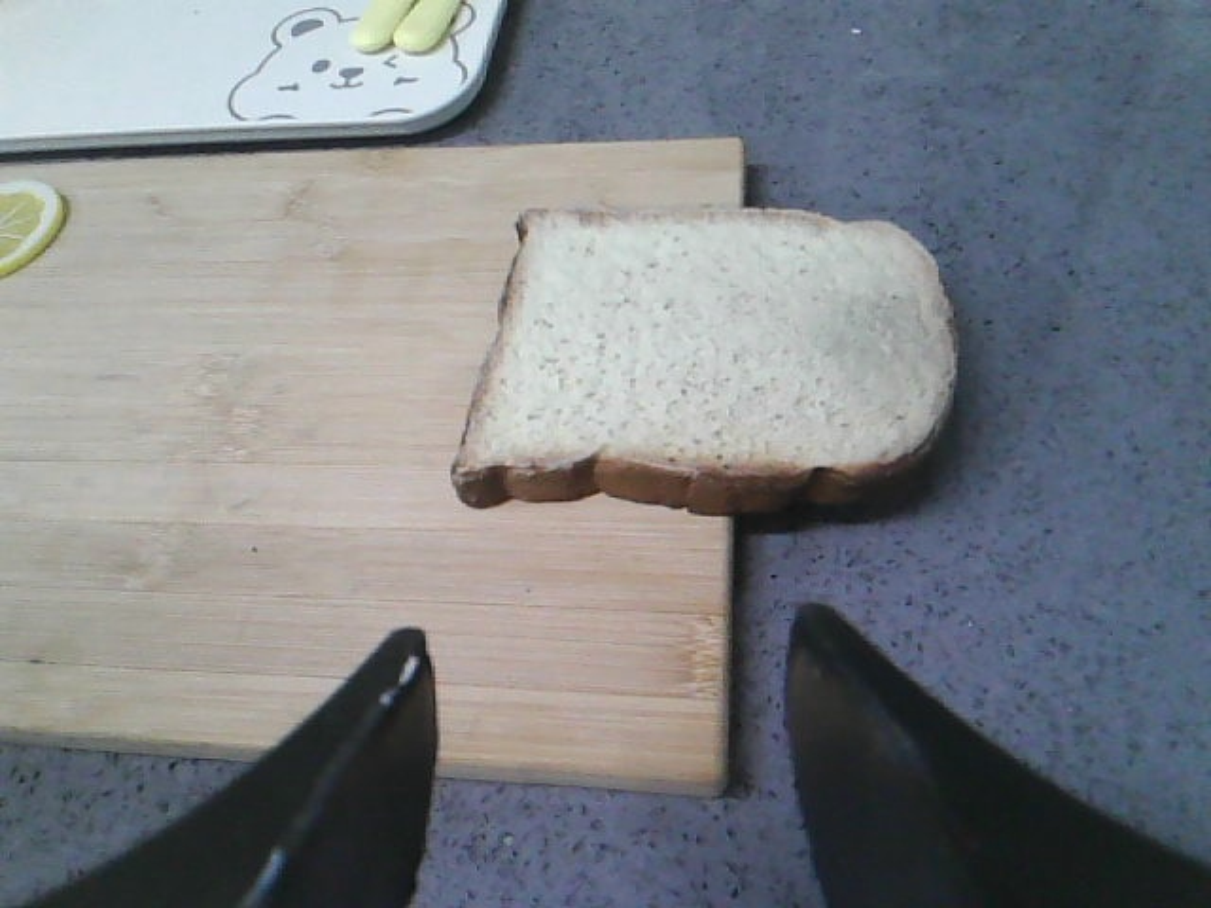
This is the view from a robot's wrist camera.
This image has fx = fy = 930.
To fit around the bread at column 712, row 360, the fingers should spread 5.3 inches.
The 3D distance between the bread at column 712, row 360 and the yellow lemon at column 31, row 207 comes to 11.4 inches.
